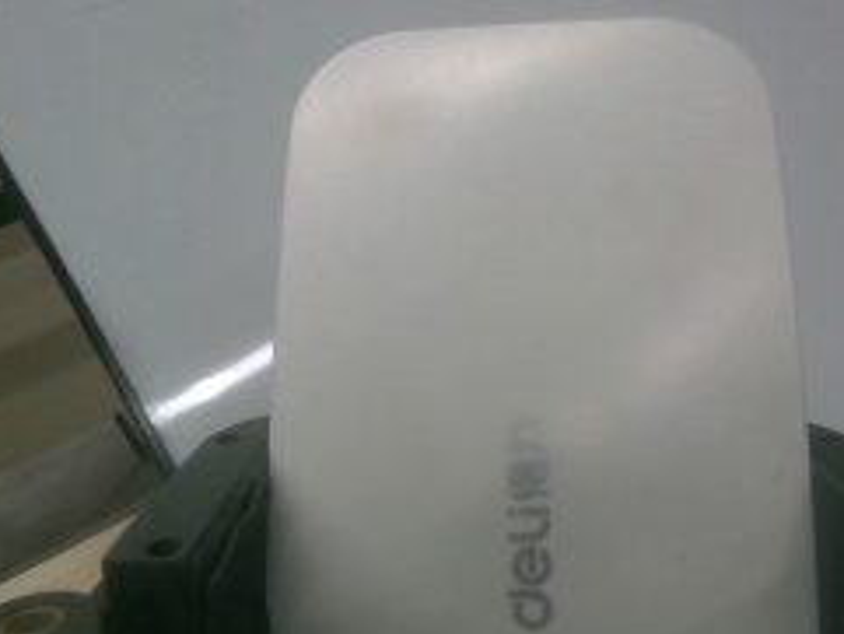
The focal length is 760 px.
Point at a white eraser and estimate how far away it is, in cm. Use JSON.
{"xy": [544, 551], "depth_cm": 8.5}
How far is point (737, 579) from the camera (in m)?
0.08
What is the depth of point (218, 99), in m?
0.20
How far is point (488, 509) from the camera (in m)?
0.09
